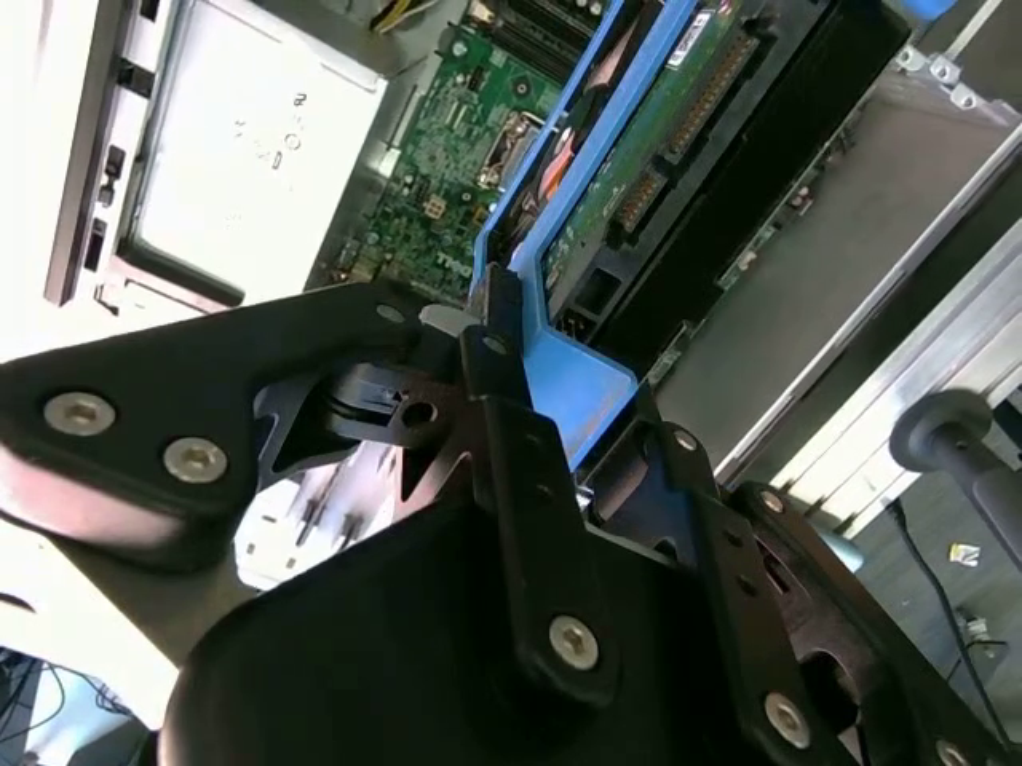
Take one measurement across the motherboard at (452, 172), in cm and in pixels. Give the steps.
Real size: about 15.9 cm
Opposite edges: (400, 280), (509, 56)
Size in pixels = sqrt((509 - 400)^2 + (280 - 56)^2) = 249 px
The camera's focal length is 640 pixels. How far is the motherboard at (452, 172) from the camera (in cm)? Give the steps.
Distance from the camera = focal length * real size / size in pixels = 640 * 15.9 / 249 = 40.9 cm
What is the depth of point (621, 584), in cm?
8.5
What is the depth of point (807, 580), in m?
0.106
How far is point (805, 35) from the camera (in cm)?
11.3
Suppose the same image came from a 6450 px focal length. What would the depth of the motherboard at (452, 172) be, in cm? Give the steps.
Distance from the camera = focal length * real size / size in pixels = 6450 * 15.9 / 249 = 411.9 cm
